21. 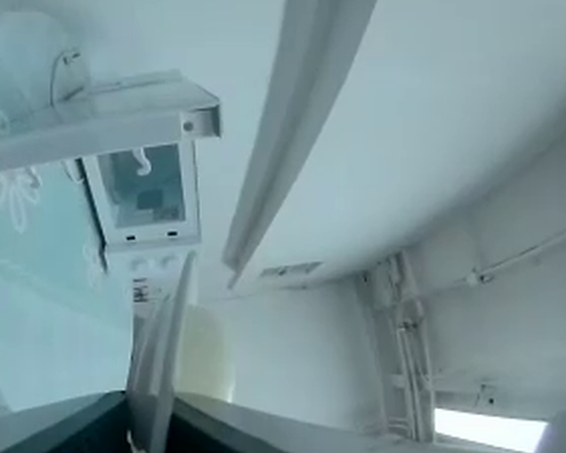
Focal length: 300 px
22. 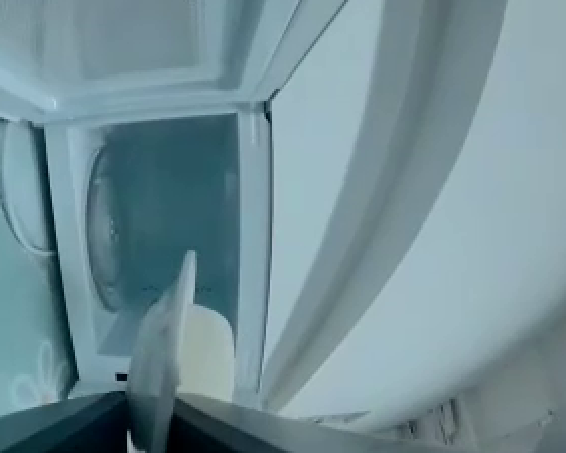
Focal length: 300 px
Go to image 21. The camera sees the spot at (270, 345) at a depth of 3.37 meters.
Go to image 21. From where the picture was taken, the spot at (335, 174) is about 1.47 meters away.
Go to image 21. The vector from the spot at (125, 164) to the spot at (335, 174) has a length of 1.01 meters.
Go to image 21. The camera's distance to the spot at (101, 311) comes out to 0.61 meters.
